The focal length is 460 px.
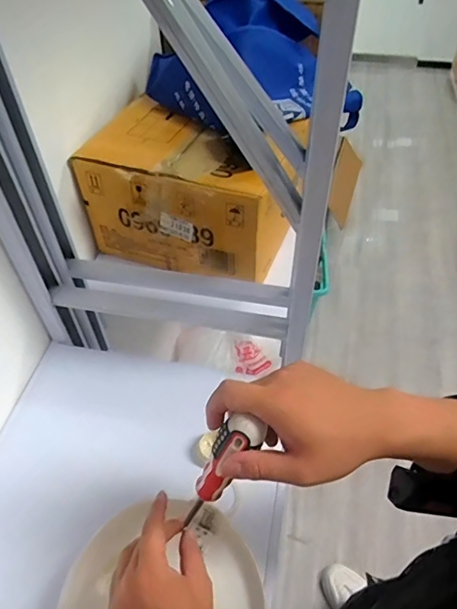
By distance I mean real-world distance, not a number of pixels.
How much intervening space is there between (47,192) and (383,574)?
1.454 metres

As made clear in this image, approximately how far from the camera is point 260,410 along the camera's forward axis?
1.146ft

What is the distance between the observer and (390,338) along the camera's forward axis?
6.121 ft

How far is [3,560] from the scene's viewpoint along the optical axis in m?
0.594

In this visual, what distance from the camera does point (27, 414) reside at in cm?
67.6

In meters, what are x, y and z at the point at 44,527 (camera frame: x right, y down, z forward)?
(-0.245, 0.298, 0.617)

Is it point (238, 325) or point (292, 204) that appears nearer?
point (292, 204)

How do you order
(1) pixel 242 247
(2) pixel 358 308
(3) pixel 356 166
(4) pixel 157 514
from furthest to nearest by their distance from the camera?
(3) pixel 356 166 > (2) pixel 358 308 > (1) pixel 242 247 > (4) pixel 157 514

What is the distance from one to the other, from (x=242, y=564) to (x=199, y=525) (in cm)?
6.3

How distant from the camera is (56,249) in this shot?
0.681 m

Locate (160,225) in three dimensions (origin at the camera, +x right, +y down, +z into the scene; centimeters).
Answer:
(-11.2, -13.0, 76.0)

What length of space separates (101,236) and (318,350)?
128.0cm

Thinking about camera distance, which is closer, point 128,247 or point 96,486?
point 96,486

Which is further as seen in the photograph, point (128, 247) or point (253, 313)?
point (128, 247)

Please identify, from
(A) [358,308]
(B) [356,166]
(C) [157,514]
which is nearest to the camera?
(C) [157,514]

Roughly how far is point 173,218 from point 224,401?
44.3 cm

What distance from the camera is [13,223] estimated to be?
1.923ft

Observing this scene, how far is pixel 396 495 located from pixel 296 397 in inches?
5.81

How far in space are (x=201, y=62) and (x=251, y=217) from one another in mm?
318

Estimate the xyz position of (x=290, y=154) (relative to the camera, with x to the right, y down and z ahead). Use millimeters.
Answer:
(66, -160, 496)

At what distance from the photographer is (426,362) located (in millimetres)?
1875

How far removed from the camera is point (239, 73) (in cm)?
44.3

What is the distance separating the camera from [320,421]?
1.126ft
